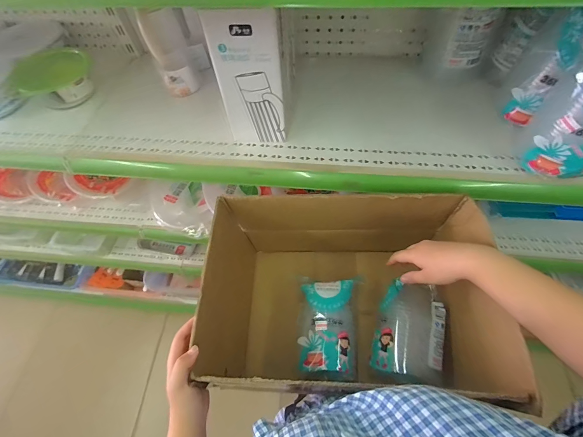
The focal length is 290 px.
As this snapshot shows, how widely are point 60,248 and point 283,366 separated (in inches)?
36.24

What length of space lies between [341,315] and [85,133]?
0.607m

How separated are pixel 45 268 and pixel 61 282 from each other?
97 mm

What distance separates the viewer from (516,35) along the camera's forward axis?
0.503m

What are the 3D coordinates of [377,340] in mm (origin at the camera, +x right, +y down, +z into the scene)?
(161, 228, 544)

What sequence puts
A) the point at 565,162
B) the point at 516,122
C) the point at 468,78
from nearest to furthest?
the point at 565,162 → the point at 516,122 → the point at 468,78

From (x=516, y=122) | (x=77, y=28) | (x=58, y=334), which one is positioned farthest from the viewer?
(x=58, y=334)

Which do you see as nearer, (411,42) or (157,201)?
(411,42)

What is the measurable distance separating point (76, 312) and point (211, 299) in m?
1.839

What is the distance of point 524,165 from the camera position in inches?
18.05

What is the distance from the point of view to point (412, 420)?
258mm

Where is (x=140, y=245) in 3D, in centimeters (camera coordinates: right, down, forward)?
(-52.2, 9.2, 100.6)

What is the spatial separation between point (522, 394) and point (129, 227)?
0.859 meters

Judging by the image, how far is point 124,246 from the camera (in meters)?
1.095

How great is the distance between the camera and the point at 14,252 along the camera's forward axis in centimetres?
115.6

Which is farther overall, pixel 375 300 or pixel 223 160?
pixel 375 300

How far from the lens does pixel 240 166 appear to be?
507 mm

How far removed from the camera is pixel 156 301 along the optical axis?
134.8cm

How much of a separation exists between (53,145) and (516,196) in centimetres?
81.9

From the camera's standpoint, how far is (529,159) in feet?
1.473

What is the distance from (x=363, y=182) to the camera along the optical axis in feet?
1.602

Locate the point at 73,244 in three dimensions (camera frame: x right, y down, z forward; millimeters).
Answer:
(-750, 90, 1002)

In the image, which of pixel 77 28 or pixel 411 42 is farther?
pixel 77 28
